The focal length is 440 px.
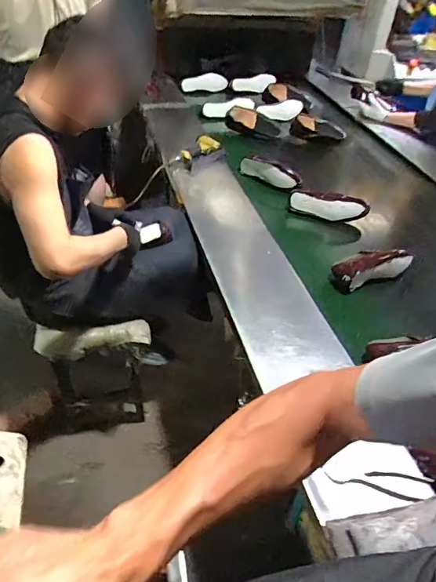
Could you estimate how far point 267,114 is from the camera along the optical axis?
2.100 m

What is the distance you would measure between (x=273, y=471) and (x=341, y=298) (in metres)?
0.921

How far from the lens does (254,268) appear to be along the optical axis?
4.040ft

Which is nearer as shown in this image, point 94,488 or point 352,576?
point 352,576

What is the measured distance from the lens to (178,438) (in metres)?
1.601

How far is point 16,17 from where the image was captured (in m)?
1.622

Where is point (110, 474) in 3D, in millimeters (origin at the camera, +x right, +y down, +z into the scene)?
(-362, 615, 1477)

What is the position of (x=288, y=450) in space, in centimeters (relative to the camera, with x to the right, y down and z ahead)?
(6.4, 14.4, 39.6)

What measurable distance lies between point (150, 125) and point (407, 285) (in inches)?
57.10

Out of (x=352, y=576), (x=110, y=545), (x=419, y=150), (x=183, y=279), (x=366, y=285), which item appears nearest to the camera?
(x=110, y=545)

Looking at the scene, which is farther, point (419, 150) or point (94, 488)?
point (419, 150)

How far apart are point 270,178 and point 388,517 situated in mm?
1218

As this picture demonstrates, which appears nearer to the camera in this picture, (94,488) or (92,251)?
(92,251)

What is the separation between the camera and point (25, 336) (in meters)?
2.291

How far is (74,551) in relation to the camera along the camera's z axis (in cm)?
32.8

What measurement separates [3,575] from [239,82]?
254.6cm

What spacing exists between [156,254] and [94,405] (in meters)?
0.620

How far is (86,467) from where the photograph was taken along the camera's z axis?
146.8 centimetres

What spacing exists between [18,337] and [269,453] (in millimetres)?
2197

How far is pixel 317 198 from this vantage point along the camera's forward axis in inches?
57.92

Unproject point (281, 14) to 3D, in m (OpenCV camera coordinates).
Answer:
(0.347, -1.503, 2.390)

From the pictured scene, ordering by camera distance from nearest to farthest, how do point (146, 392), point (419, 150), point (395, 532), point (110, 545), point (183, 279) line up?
point (110, 545) < point (395, 532) < point (183, 279) < point (146, 392) < point (419, 150)

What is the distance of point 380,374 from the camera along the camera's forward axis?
1.263 feet
